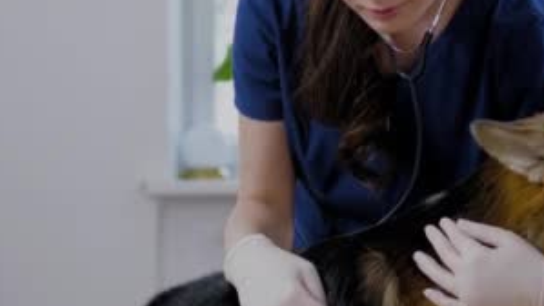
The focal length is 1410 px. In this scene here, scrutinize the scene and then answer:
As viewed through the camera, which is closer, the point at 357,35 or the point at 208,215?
the point at 357,35

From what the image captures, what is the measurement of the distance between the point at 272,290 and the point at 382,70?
0.43 m

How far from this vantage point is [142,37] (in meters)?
3.96

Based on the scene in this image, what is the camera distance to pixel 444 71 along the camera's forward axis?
5.81 feet

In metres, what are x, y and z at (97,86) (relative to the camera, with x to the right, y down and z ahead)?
(-0.50, -0.19, 4.00)

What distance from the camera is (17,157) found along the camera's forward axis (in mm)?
4087

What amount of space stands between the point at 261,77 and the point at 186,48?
2289 mm

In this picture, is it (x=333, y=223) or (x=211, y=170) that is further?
(x=211, y=170)

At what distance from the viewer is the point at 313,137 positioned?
185 cm

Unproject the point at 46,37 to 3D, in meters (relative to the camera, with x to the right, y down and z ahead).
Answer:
(-0.65, -0.33, 4.05)

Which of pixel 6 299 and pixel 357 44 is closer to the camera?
pixel 357 44

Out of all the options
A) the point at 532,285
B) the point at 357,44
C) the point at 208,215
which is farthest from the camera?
the point at 208,215

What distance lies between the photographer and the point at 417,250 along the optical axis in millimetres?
1444

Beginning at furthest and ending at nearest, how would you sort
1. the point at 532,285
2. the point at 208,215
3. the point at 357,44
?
the point at 208,215, the point at 357,44, the point at 532,285

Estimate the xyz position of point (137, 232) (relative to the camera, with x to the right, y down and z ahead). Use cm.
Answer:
(-38, 22, 397)

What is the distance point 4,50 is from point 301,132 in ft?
7.83

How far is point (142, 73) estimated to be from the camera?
3.96m

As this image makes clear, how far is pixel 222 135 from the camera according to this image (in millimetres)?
4033

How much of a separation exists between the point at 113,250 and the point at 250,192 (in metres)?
2.18

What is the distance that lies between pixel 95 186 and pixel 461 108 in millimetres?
2343

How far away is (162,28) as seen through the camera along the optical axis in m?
3.94

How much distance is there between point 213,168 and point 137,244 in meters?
0.31

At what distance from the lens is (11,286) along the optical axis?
4103 mm
